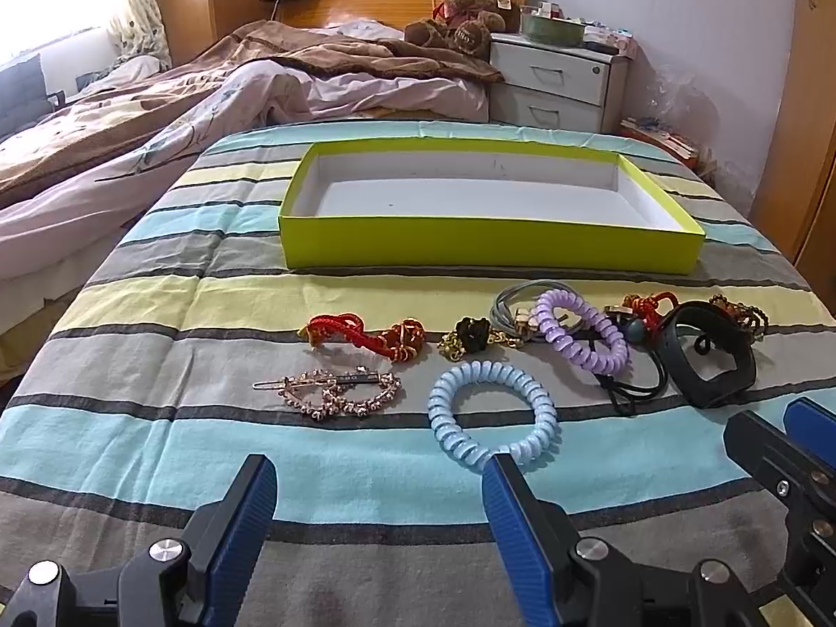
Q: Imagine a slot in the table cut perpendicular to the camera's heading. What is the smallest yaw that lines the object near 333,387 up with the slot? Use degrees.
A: ~5 deg.
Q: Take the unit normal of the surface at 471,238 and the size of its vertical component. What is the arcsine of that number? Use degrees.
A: ~3 deg.
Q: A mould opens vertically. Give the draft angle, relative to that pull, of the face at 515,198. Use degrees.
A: ~89 deg.
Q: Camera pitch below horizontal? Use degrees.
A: ~40 deg.
